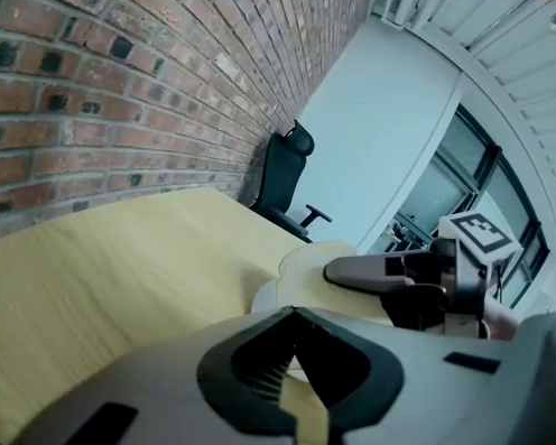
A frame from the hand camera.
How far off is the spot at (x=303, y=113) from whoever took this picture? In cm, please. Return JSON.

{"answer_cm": 130.9}

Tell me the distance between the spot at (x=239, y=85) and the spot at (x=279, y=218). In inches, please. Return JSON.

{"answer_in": 24.2}

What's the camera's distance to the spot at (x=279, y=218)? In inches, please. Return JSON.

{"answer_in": 34.0}

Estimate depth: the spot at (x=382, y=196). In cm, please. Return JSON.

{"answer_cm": 129.2}

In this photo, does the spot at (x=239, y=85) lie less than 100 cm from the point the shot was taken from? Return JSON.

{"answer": true}

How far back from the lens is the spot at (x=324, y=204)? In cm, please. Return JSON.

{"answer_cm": 144.1}

